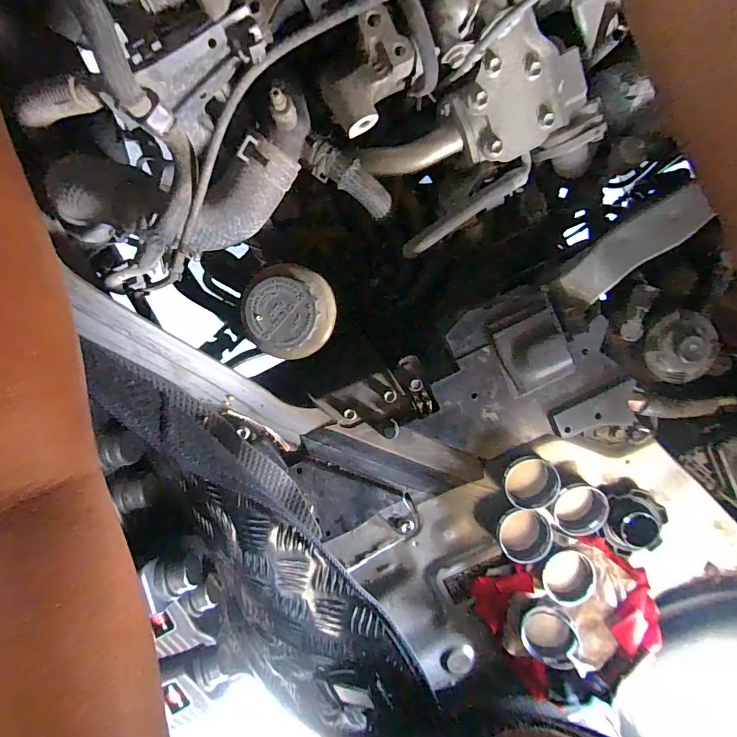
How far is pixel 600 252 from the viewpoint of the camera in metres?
0.373

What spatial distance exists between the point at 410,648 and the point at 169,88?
1.730 ft

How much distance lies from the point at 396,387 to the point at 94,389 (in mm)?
248

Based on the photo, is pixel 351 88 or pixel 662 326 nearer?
pixel 351 88

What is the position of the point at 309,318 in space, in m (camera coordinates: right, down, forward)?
(-0.051, -0.043, 0.364)

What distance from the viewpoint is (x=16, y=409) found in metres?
0.162

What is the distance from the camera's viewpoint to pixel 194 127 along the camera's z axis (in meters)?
0.331

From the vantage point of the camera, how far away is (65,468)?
0.177 m

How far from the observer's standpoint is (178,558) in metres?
0.494

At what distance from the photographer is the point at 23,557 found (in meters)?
0.155

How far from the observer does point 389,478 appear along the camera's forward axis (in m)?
0.404

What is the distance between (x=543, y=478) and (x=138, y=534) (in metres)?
0.493

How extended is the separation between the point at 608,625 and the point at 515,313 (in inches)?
12.82

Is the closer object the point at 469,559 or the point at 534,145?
the point at 534,145

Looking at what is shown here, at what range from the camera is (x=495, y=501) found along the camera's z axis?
1.342 ft

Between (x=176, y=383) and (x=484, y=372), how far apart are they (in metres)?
0.280

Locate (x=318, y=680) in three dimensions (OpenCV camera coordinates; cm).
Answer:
(-5.5, 34.9, 46.4)

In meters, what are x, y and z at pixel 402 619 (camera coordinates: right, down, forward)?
(0.035, 0.262, 0.432)

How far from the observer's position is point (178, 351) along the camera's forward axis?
361 mm

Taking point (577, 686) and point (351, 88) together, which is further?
point (577, 686)

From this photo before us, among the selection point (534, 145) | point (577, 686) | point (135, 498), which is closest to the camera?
point (534, 145)

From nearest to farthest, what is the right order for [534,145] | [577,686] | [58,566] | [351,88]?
[58,566] → [351,88] → [534,145] → [577,686]

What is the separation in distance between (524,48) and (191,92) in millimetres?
257
